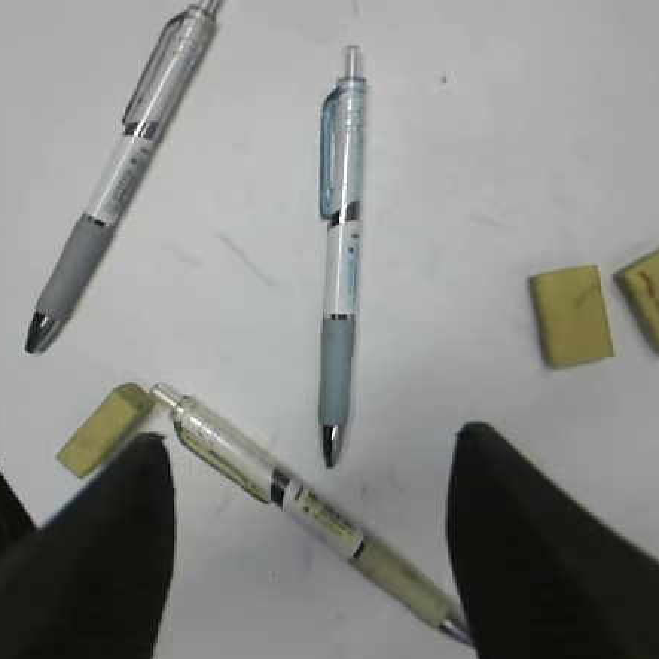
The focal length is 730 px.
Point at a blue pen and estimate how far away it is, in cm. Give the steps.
Location: (342, 252)
Edges: (330, 466), (345, 48)
Size in pixels = √((345 − 330)² + (466 − 48)²) = 418 px
True size ≈ 14.9 cm
Depth = focal length × true size / size in pixels = 730 × 14.9 / 418 = 26.0 cm
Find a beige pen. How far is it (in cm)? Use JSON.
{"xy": [301, 506], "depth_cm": 26.1}
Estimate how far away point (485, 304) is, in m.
0.262
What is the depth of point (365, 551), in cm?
26.1
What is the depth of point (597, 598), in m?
0.073
